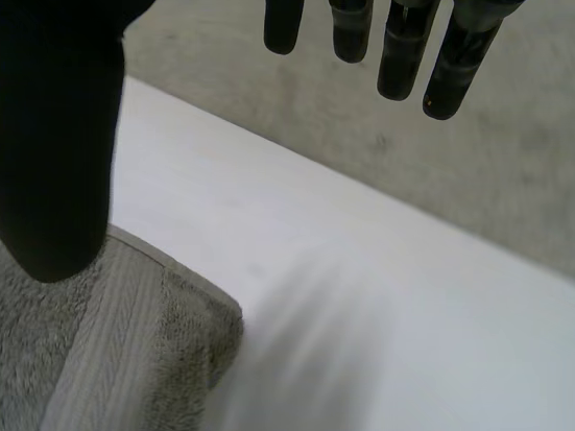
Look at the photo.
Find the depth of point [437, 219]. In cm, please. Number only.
62.1

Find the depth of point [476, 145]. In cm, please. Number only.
58.8

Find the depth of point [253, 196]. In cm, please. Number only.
49.7

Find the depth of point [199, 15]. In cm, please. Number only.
69.0

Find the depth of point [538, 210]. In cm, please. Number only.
58.3

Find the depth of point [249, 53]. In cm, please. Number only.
67.8

